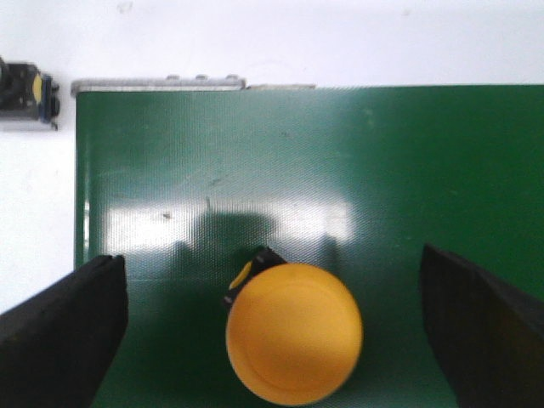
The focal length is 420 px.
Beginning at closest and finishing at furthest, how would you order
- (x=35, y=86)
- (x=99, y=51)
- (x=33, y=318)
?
(x=33, y=318), (x=35, y=86), (x=99, y=51)

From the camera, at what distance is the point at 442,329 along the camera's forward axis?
9.3 cm

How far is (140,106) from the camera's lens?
0.623 feet

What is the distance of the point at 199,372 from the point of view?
18.2cm

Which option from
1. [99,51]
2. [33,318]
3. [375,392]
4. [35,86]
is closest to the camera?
[33,318]

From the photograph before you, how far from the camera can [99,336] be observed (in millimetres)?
87

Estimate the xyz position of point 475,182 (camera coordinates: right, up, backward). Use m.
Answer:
(0.095, 0.001, -0.196)

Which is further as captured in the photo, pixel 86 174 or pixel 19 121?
pixel 19 121

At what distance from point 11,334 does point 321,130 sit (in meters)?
0.153

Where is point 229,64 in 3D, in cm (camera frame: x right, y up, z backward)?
(-2.7, 7.7, -26.5)

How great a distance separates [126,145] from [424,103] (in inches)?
5.49

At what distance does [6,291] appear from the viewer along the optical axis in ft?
0.800

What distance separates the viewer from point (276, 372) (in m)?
0.114

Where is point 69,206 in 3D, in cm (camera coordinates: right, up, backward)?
(-12.1, -1.3, -25.0)

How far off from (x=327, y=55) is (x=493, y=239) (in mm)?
147

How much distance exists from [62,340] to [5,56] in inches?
9.60

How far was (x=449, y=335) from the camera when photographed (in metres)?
0.090

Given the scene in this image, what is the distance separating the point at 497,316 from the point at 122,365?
6.26 inches

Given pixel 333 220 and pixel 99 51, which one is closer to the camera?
pixel 333 220

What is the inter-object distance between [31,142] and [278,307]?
8.20 inches

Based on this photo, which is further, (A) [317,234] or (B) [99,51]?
(B) [99,51]

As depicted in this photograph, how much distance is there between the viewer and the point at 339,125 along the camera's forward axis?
0.641 ft

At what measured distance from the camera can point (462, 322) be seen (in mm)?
86
